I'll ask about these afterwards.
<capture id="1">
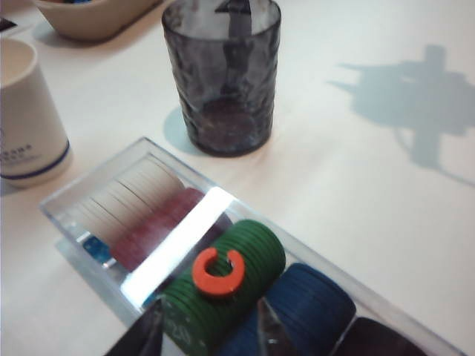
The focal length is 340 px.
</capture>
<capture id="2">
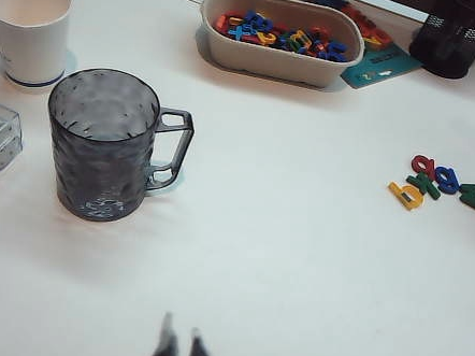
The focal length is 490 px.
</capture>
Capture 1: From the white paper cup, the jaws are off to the right as seen in the photo.
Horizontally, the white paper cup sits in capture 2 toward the left.
